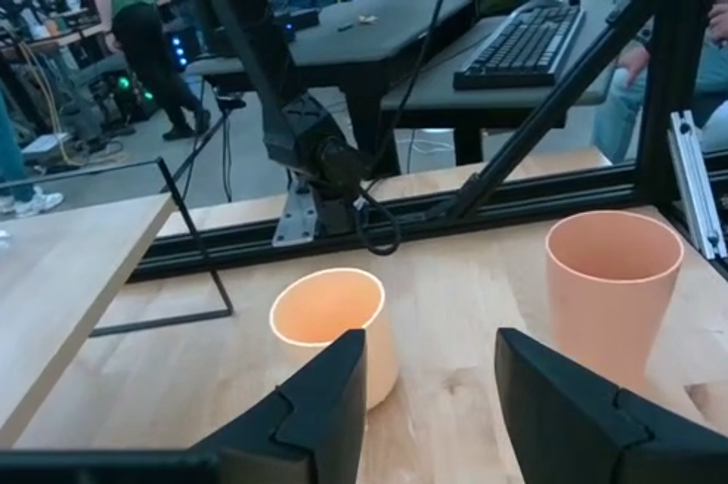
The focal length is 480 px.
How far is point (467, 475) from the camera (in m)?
0.320
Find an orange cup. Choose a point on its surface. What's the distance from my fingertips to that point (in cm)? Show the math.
Where the fingertips would meet: at (433, 353), depth ≈ 11.0 cm
Orange cup: at (613, 248), depth ≈ 31.8 cm
Forward = object depth - fingertip depth = 31.8 - 11.0 = 20.8 cm
Right of the fingertips ≈ 14.0 cm
Down from the fingertips ≈ -3.3 cm
Straight-line distance = √(forward² + right² + down²) = √(20.8² + 14.0² + (-3.3)²) = 25.3 cm
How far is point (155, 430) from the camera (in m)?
0.400
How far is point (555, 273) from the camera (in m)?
0.286
